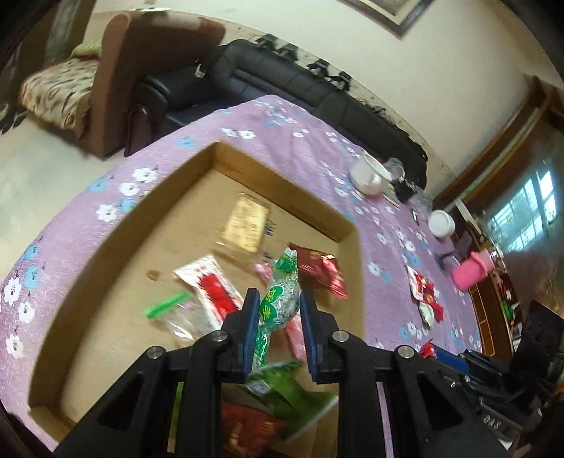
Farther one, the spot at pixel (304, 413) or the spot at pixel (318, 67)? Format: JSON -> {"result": "spot at pixel (318, 67)"}
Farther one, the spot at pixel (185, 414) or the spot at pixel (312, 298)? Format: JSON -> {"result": "spot at pixel (312, 298)"}
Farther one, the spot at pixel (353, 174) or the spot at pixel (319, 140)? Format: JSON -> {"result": "spot at pixel (319, 140)"}
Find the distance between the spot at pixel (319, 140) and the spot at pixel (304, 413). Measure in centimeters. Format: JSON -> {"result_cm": 52.9}
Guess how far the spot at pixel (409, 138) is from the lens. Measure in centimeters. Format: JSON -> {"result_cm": 133.6}
